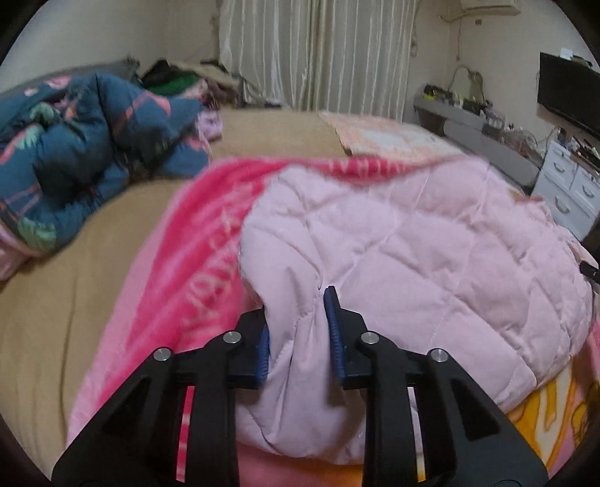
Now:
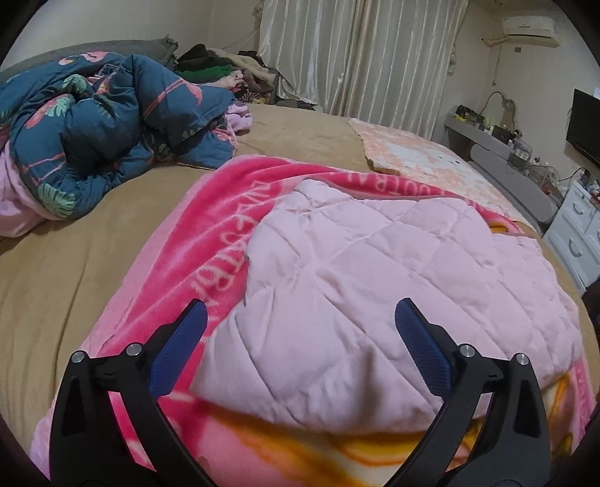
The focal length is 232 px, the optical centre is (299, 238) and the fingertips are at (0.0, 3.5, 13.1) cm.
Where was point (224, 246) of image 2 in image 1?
[213, 253]
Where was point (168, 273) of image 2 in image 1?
[161, 290]
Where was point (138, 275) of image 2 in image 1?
[130, 298]
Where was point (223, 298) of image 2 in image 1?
[222, 307]
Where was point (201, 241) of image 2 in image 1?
[189, 251]
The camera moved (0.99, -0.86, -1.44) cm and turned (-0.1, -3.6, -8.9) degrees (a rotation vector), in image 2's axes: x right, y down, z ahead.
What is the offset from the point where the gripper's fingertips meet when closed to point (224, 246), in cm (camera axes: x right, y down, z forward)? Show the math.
In image 1: (213, 253)
Lens distortion: small
Without the rotation = (213, 253) rotated by (0.1, 3.6, 8.9) degrees = (228, 240)
Disparity in y = 240 - 246 = -6 px, too small to triangulate
Depth by eye ~ 31.4 cm
Right of the camera ~ -10.7 cm
Down from the camera ~ 1.1 cm
Offset = (right, down, depth) - fingertips = (-10.7, 1.1, 31.4) - (0.0, 3.5, 13.1) = (-10.7, -2.4, 18.3) cm
Would closing now pinch that exact spot? no
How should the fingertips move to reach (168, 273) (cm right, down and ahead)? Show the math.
In image 1: (161, 290)
Lens distortion: too large to triangulate
Depth by eye ~ 27.0 cm
Right of the camera ~ -17.4 cm
Down from the camera ~ 4.6 cm
Offset = (right, down, depth) - fingertips = (-17.4, 4.6, 27.0) - (0.0, 3.5, 13.1) = (-17.4, 1.1, 13.9) cm
Would closing now pinch that exact spot? no
